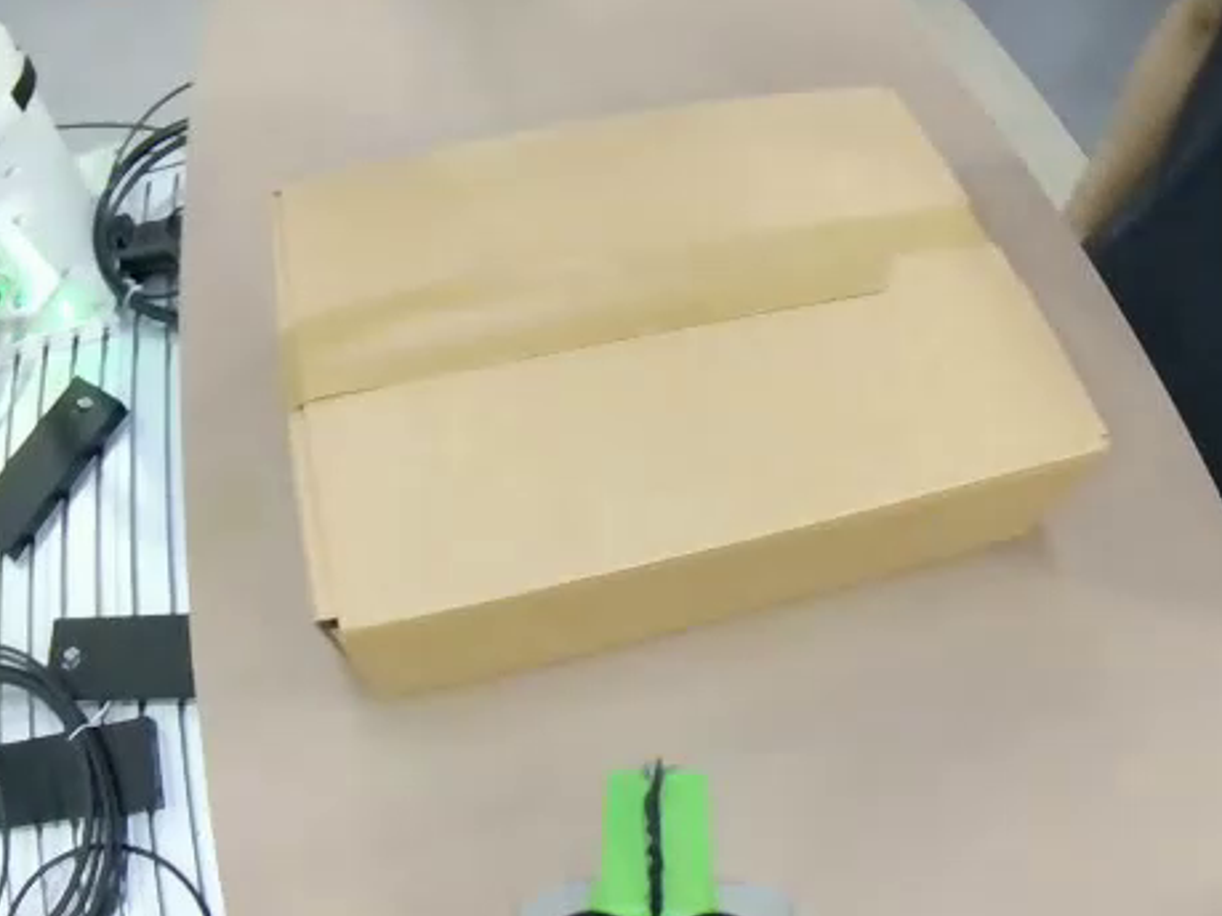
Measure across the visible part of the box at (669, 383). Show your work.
Physical size ≈ 20.1 cm
Edge pixels: (619, 209), (736, 614)
Apparent size = √((736 - 619)² + (614 - 209)²) = 422 px
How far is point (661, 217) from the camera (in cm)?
43.7
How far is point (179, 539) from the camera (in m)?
0.641
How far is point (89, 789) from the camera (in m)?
0.541
